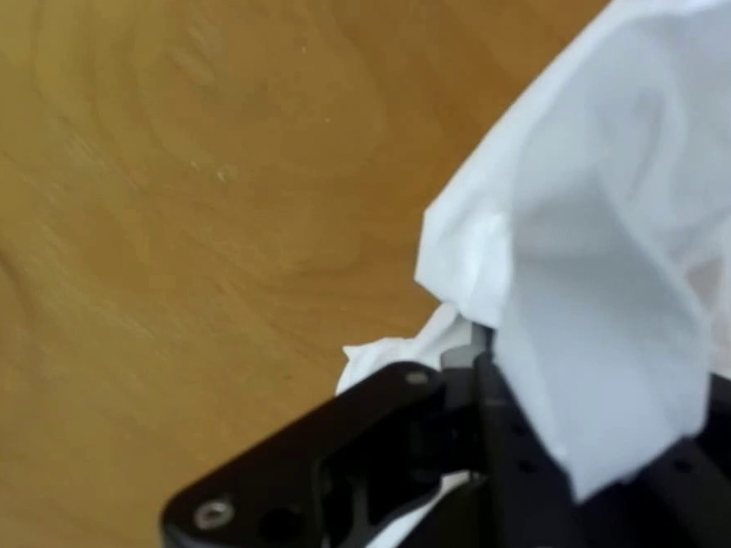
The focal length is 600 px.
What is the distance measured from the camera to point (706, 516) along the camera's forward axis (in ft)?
0.245

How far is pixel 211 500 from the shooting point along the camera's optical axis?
8.8 centimetres

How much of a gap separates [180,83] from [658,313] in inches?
5.85

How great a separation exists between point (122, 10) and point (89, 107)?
0.033m

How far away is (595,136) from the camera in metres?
0.110

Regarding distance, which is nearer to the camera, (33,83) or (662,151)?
(662,151)

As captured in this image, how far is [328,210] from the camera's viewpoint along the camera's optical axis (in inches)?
8.36

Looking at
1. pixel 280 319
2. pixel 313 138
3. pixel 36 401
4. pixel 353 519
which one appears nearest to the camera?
pixel 353 519

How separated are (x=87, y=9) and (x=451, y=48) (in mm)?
103

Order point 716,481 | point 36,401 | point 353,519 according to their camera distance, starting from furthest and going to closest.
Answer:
point 36,401
point 353,519
point 716,481

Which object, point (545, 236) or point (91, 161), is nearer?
point (545, 236)

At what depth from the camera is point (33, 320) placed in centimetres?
23.8

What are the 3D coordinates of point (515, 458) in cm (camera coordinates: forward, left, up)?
(8.9, -2.2, -2.7)

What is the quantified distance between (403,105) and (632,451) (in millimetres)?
131

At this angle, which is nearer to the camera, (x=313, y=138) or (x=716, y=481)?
(x=716, y=481)

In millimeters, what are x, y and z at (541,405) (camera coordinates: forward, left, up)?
(101, -30, -22)

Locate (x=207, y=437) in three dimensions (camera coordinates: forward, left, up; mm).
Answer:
(284, 73, -76)

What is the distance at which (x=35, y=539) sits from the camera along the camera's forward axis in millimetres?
325

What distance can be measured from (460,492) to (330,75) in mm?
134

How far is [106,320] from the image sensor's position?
0.784 feet

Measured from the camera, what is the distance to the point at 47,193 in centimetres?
20.5

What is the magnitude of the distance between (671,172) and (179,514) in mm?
103

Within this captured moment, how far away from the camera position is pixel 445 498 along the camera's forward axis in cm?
9.1
